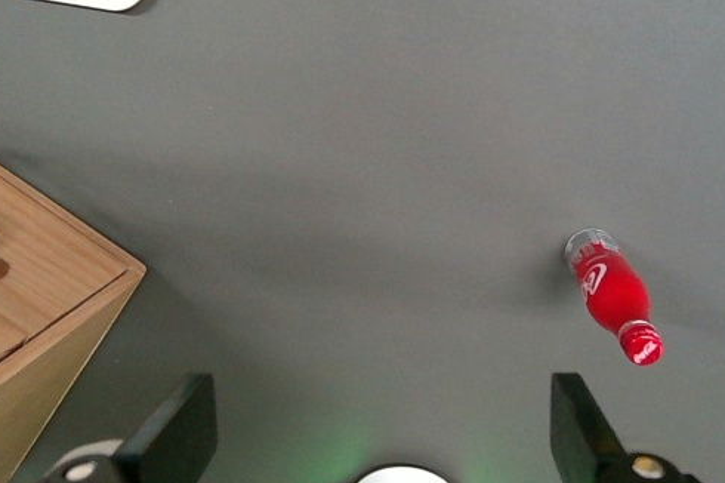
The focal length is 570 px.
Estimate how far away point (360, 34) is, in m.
0.53
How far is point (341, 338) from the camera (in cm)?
62.6
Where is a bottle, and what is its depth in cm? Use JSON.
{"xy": [610, 285], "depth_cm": 46.9}
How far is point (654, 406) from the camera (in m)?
0.63
